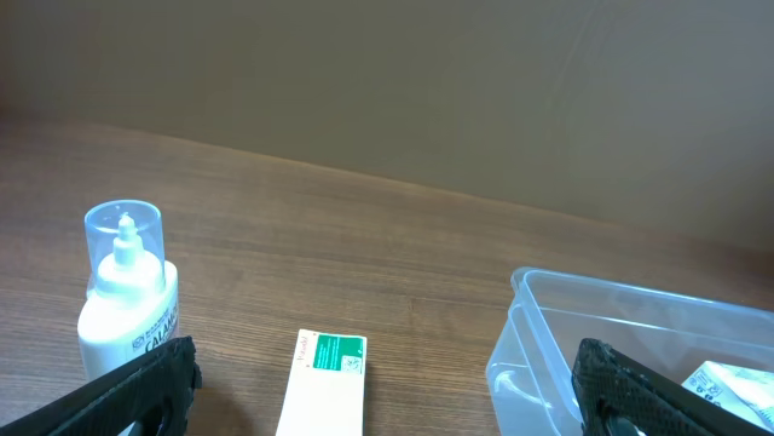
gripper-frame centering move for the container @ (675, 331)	right 9.3 inches, then down 5.9 inches
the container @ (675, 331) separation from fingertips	13.0 inches
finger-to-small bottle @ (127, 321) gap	6.1 inches
